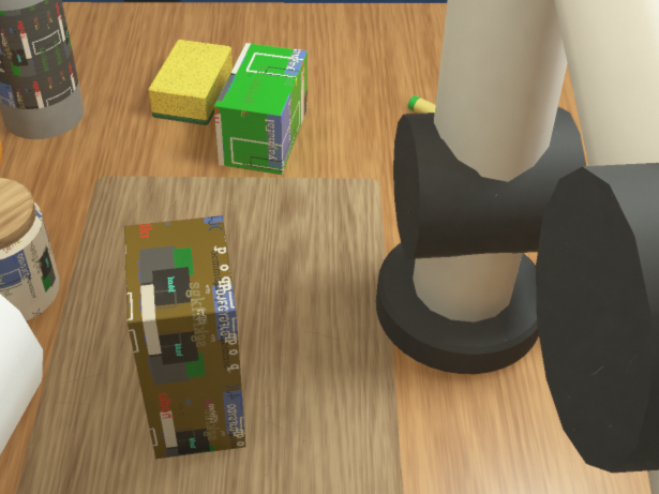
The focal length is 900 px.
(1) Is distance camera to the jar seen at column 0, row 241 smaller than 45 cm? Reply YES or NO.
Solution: NO
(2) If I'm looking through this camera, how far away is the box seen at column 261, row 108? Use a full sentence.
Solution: The distance between the lens and the box seen at column 261, row 108 is 87 cm.
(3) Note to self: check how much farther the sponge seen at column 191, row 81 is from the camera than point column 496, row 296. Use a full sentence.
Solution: The depth of the sponge seen at column 191, row 81 exceeds that of point column 496, row 296 by 23 cm.
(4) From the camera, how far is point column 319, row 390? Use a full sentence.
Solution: Point column 319, row 390 has a depth from the camera of 73 cm.
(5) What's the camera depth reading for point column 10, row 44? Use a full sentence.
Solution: Point column 10, row 44 sits 86 cm from the camera.
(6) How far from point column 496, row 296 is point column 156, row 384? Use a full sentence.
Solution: As the crow flies, point column 156, row 384 to point column 496, row 296 is 28 cm.
